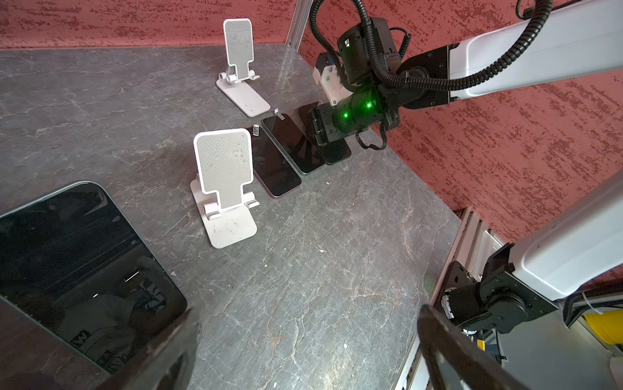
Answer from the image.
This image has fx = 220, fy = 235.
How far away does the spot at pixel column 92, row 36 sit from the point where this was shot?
40.9 cm
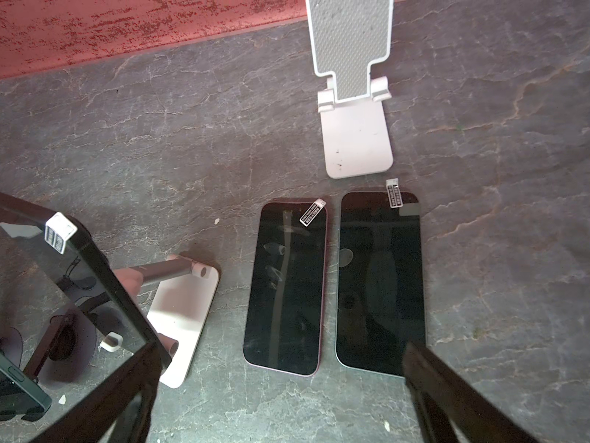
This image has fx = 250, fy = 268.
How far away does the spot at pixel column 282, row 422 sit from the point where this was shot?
21.4 cm
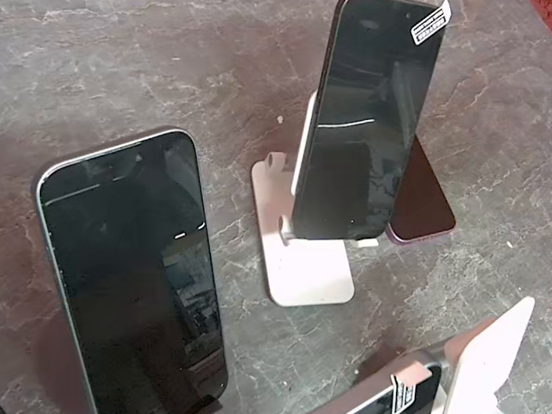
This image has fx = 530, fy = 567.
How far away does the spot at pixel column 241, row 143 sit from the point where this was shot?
42.4 cm
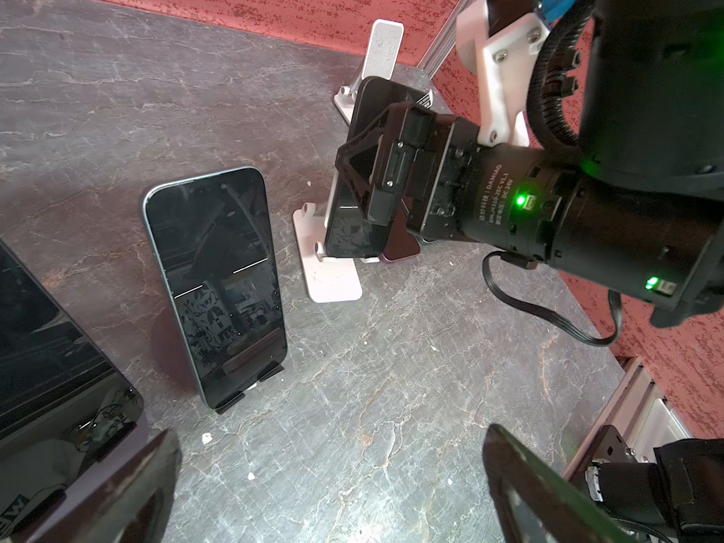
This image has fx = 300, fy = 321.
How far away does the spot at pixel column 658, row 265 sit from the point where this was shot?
13.1 cm
